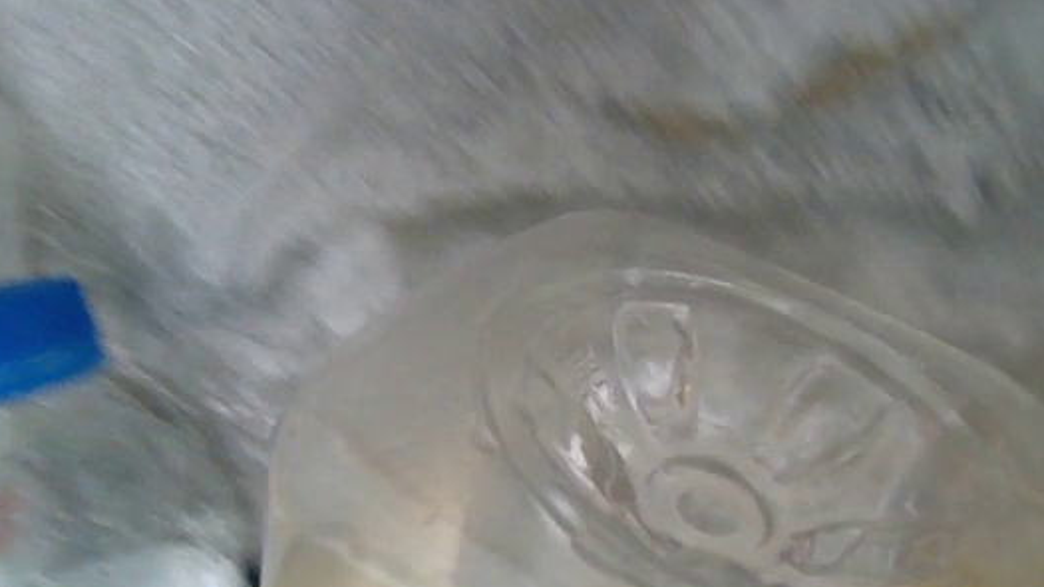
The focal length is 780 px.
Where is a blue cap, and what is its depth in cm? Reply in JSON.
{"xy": [10, 341], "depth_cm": 13.1}
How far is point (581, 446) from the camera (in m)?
0.10
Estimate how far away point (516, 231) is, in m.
0.10
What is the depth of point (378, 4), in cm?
10.3
